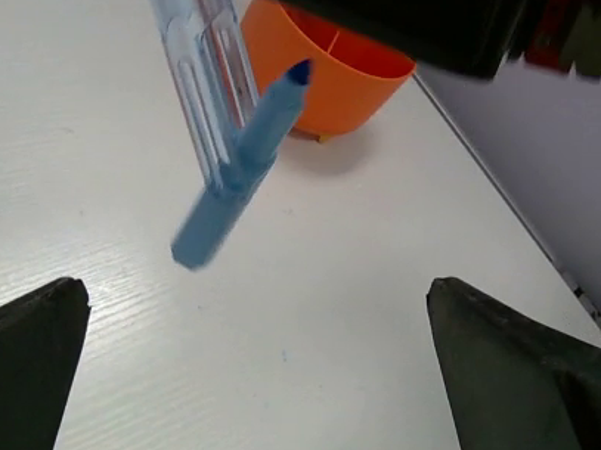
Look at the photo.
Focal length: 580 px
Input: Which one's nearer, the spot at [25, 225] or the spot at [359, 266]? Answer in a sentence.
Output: Between the spot at [25, 225] and the spot at [359, 266], the one that comes first in depth is the spot at [25, 225].
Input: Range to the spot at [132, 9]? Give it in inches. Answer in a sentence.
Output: Along the camera's viewing axis, the spot at [132, 9] is 19.3 inches out.
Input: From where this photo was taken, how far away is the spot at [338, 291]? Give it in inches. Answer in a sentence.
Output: The camera is separated from the spot at [338, 291] by 17.5 inches.
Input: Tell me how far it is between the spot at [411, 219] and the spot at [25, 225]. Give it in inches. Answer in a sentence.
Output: The distance separating the spot at [411, 219] and the spot at [25, 225] is roughly 13.1 inches.
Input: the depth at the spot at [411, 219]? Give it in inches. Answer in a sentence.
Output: The camera sees the spot at [411, 219] at a depth of 21.2 inches.
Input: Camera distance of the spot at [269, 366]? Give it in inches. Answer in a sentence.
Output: The spot at [269, 366] appears at a camera distance of 14.9 inches.
